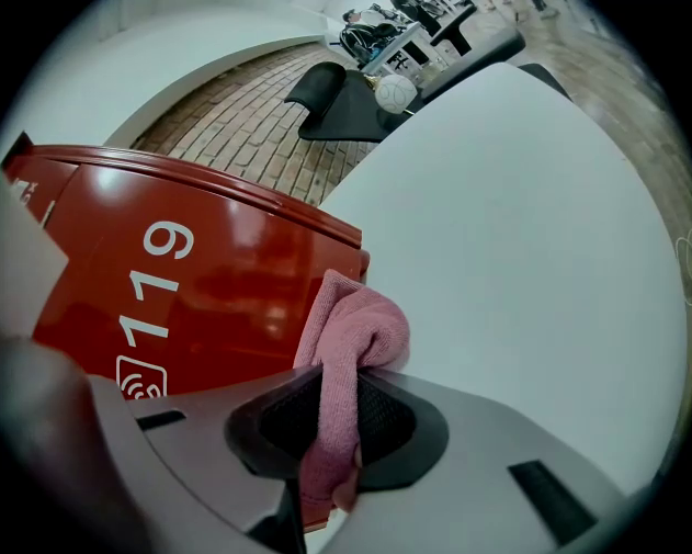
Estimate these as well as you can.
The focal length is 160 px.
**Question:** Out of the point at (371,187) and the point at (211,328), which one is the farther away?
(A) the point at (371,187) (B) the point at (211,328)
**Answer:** A

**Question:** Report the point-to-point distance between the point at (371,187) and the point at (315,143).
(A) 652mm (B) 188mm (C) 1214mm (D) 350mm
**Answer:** A

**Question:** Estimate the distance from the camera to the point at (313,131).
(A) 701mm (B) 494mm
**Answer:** B

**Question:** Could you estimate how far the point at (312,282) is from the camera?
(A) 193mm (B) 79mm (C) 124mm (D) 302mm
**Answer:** C

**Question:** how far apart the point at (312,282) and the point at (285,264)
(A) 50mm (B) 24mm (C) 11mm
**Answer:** B

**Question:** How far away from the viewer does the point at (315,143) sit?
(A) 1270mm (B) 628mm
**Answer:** B

